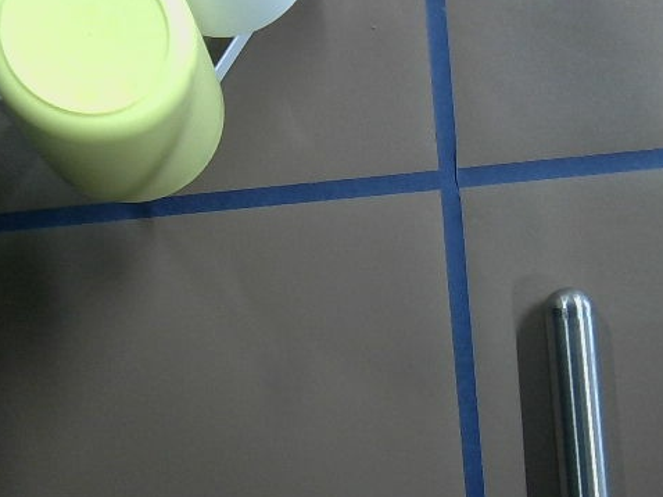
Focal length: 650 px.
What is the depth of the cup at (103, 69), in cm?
17.9
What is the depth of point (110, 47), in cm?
17.6
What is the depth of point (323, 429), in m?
0.34
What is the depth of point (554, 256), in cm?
32.6
